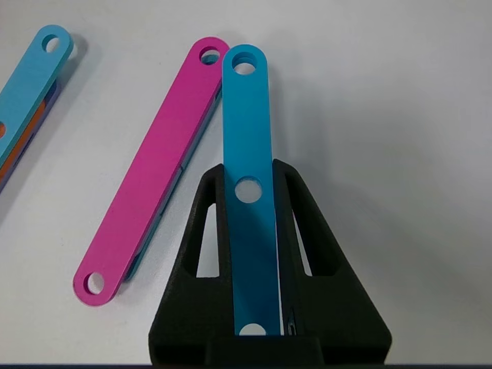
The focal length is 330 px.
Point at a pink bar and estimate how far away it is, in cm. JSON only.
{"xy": [148, 173], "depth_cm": 14.5}
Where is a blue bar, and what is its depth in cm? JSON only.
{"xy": [245, 113], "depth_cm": 12.9}
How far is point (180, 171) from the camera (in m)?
0.15
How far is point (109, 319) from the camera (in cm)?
14.9
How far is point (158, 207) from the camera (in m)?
0.14
